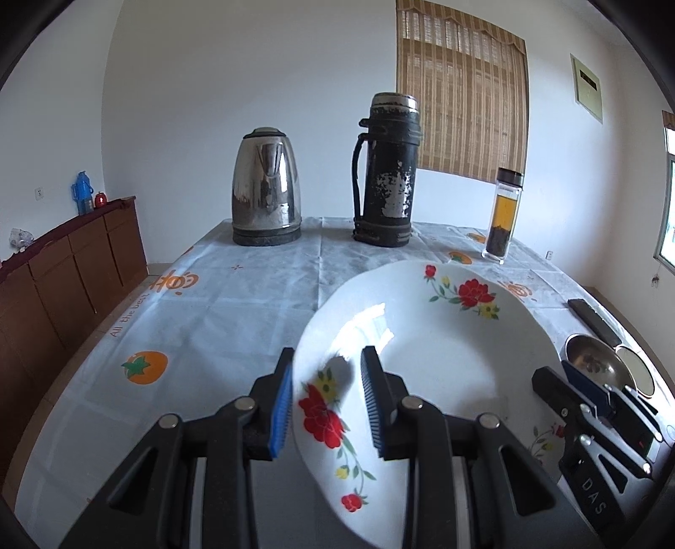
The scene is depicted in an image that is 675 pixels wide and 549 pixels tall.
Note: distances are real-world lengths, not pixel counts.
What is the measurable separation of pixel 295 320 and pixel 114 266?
6.921 ft

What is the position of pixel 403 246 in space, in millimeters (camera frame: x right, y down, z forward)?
(160, -91, 541)

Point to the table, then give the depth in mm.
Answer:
(211, 304), 326 mm

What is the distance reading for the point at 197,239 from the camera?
6.207ft

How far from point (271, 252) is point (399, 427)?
45.0 centimetres

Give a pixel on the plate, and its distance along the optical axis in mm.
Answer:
(434, 338), 154 mm

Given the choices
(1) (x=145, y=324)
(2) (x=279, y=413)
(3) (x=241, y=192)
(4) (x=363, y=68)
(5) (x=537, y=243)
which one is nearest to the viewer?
(2) (x=279, y=413)

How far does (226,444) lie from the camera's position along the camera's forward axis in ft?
0.19

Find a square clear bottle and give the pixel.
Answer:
(504, 211)

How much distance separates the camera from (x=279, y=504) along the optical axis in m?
0.12

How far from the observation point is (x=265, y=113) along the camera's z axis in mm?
1416

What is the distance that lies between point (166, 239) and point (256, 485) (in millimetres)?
2295

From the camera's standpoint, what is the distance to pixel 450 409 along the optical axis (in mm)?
127

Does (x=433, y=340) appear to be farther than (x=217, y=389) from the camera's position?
No

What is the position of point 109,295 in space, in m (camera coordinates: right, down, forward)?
(-1.744, 0.053, 1.484)

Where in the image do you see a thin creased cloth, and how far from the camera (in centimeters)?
(147,367), 21.6 centimeters

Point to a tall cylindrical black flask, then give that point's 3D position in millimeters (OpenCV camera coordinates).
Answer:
(386, 169), at (111, -235, 460)

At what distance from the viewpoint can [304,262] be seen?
0.45 m

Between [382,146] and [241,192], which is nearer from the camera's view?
[382,146]

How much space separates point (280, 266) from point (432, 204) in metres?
1.68

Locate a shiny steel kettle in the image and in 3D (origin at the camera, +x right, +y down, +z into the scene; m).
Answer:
(265,186), at (-0.127, -0.205, 0.477)

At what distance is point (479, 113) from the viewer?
53.40 inches

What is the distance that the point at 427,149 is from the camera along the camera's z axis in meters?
1.56
